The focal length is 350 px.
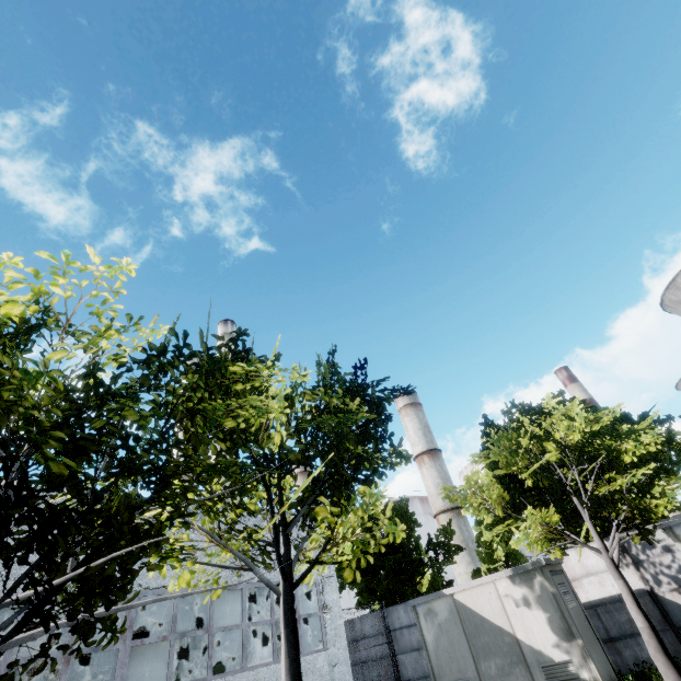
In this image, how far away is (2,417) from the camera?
454cm

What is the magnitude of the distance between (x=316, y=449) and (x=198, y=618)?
20553mm

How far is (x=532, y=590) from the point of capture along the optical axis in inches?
450

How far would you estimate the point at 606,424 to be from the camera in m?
10.4

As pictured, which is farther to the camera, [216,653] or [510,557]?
[510,557]

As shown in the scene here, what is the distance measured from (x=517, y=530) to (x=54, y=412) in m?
14.3

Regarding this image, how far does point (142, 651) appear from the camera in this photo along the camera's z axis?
24152mm

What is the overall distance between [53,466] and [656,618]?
18014 millimetres

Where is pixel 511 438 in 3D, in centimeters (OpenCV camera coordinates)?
(562, 325, 1143)

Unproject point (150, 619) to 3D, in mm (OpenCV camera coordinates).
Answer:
(-13513, 19929, 25043)

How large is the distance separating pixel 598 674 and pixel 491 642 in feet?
9.76

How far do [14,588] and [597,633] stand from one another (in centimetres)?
1579

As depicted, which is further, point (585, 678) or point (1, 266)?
point (585, 678)

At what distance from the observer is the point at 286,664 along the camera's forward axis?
23.4ft

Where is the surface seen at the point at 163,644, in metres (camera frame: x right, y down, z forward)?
(-11.55, 19.94, 22.98)

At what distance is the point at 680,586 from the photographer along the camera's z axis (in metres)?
11.8

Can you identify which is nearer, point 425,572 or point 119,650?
point 119,650

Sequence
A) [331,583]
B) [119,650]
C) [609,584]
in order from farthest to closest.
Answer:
[331,583], [609,584], [119,650]

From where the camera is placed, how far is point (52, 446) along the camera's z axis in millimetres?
5048

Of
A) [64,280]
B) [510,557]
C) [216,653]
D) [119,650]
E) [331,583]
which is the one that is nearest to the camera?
[64,280]

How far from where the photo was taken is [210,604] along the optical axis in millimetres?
12146

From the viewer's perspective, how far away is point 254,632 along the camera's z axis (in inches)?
725

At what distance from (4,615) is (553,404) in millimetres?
26041
